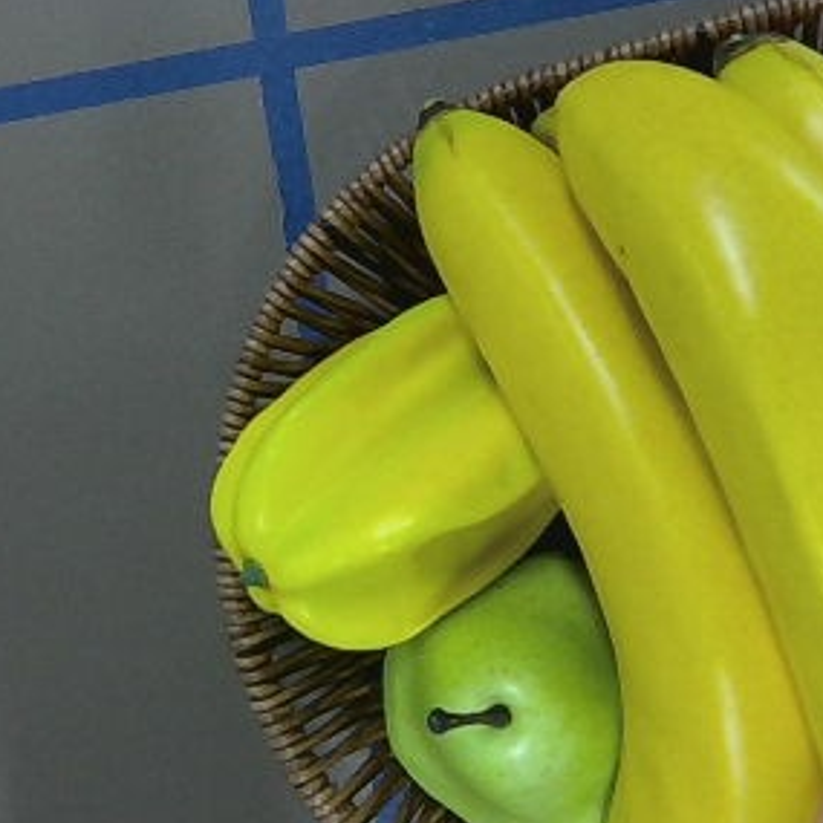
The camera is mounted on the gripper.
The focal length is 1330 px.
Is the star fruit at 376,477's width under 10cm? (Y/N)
Y
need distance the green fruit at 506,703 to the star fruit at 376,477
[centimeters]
5.6cm
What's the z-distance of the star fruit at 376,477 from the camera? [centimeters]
29.0cm
